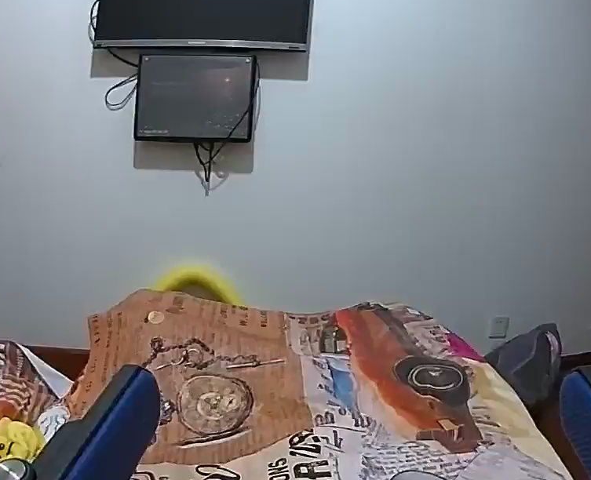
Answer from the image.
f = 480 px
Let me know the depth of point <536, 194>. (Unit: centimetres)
173.8
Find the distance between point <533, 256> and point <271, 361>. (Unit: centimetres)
138.8
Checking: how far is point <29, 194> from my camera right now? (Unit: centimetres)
150.9
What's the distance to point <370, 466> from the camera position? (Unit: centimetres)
50.4
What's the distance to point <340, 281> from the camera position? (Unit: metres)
1.709
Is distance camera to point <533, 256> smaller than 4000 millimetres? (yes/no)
Yes
